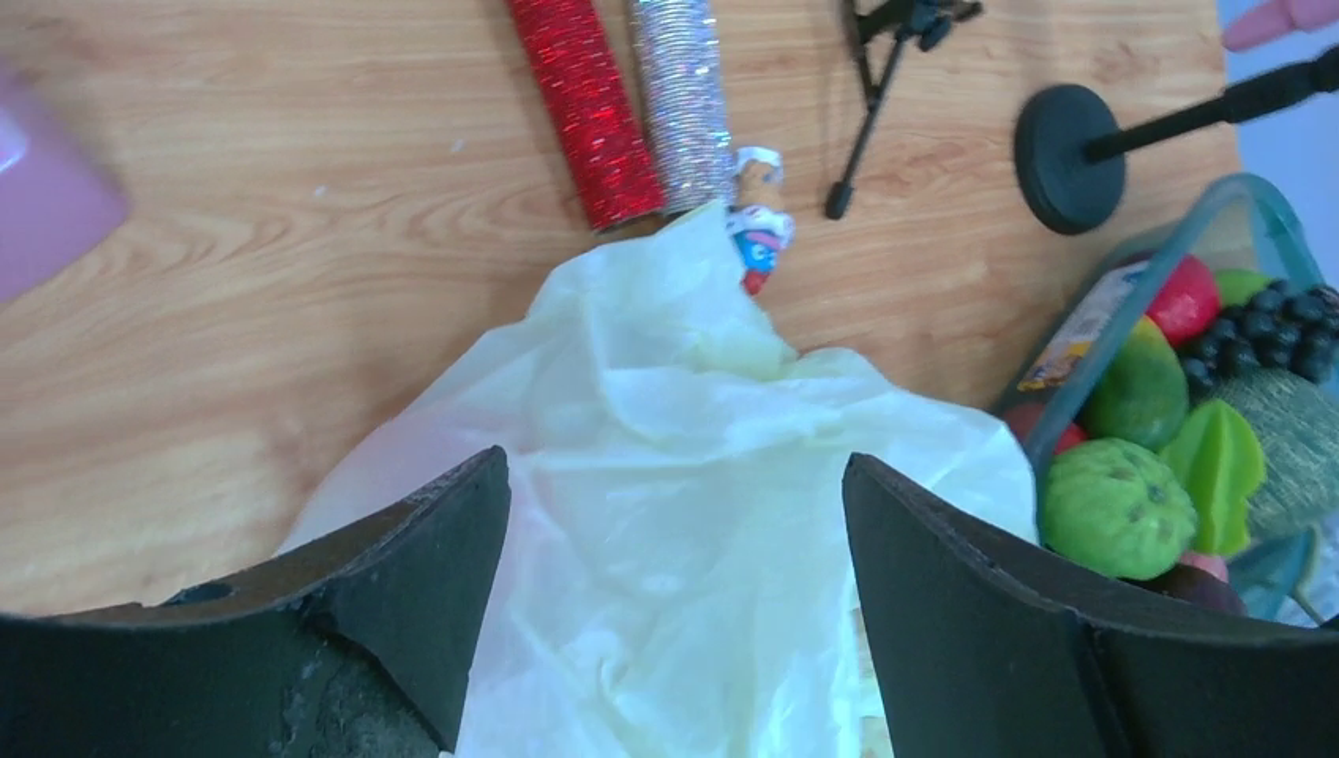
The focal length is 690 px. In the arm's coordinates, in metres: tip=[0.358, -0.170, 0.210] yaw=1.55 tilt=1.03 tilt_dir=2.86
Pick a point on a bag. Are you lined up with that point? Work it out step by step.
Bag: at (671, 646)
Going straight down, the gripper lands at: (549, 453)
Gap right in the image ≈ 0.037 m
Gap up in the image ≈ -0.066 m
Image right, in the arm's axes = (cos(yaw), sin(yaw)) = (cos(1.55), sin(1.55)) = (0.021, 1.000)
Image up, in the arm's axes = (-sin(yaw), cos(yaw)) = (-1.000, 0.021)
Move = gap right * image right + gap up * image up = 0.037 * (0.021, 1.000) + (-0.066) * (-1.000, 0.021) = (0.067, 0.036) m
Goal = tip + move = (0.358, -0.170) + (0.067, 0.036) = (0.425, -0.134) m
Length of the move = sqrt(0.067^2 + 0.036^2) = 0.076 m
Lined up (within 0.02 m)? 0.076 >= 0.02, so no
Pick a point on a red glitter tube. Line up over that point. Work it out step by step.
Red glitter tube: at (559, 30)
Going straight down, the gripper lands at: (549, 453)
Gap right in the image ≈ 0.007 m
Gap up in the image ≈ 0.191 m
Image right, in the arm's axes = (cos(yaw), sin(yaw)) = (cos(1.55), sin(1.55)) = (0.021, 1.000)
Image up, in the arm's axes = (-sin(yaw), cos(yaw)) = (-1.000, 0.021)
Move = gap right * image right + gap up * image up = 0.007 * (0.021, 1.000) + 0.191 * (-1.000, 0.021) = (-0.191, 0.011) m
Goal = tip + move = (0.358, -0.170) + (-0.191, 0.011) = (0.167, -0.159) m
Length of the move = sqrt((-0.191)^2 + 0.011^2) = 0.191 m
Lined up before moving (within 0.02 m)? 0.191 >= 0.02, so no
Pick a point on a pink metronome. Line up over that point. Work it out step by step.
Pink metronome: at (62, 204)
Going straight down, the gripper lands at: (549, 453)
Gap right in the image ≈ -0.165 m
Gap up in the image ≈ 0.084 m
Image right, in the arm's axes = (cos(yaw), sin(yaw)) = (cos(1.55), sin(1.55)) = (0.021, 1.000)
Image up, in the arm's axes = (-sin(yaw), cos(yaw)) = (-1.000, 0.021)
Move = gap right * image right + gap up * image up = -0.165 * (0.021, 1.000) + 0.084 * (-1.000, 0.021) = (-0.087, -0.163) m
Goal = tip + move = (0.358, -0.170) + (-0.087, -0.163) = (0.271, -0.333) m
Length of the move = sqrt((-0.087)^2 + (-0.163)^2) = 0.185 m
Lined up before moving (within 0.02 m)? 0.185 >= 0.02, so no
